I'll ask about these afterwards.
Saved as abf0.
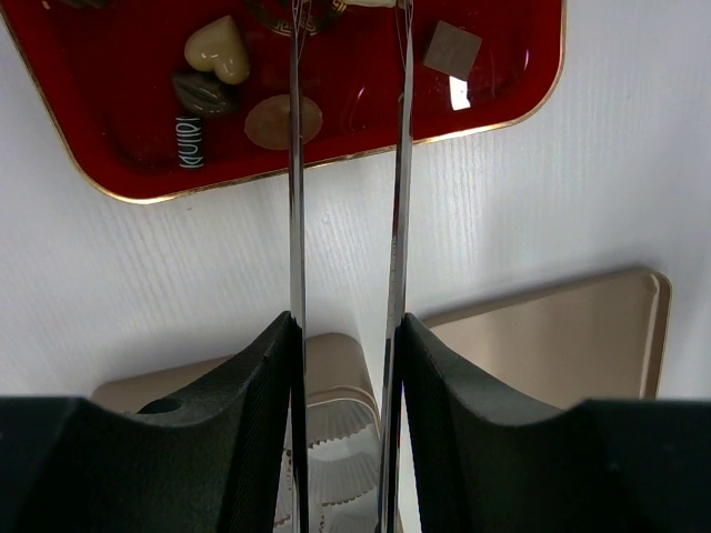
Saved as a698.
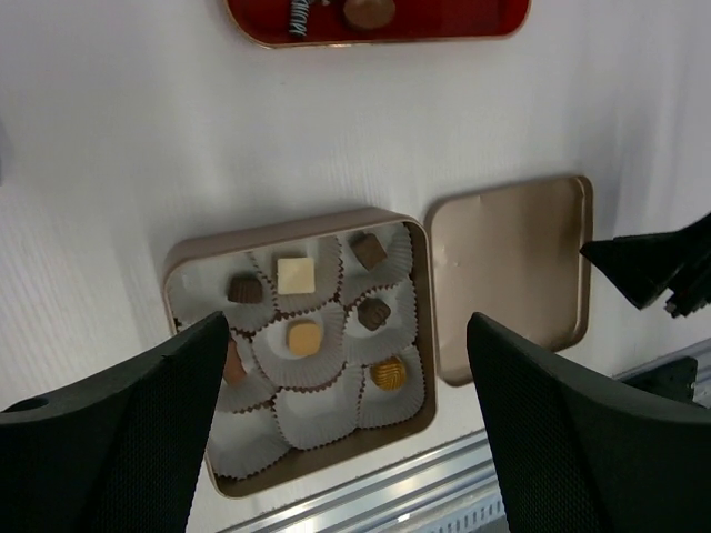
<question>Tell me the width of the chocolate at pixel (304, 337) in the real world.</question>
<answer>2.8 centimetres</answer>
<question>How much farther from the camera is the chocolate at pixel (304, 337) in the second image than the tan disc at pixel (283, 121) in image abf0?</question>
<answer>14.2 centimetres</answer>
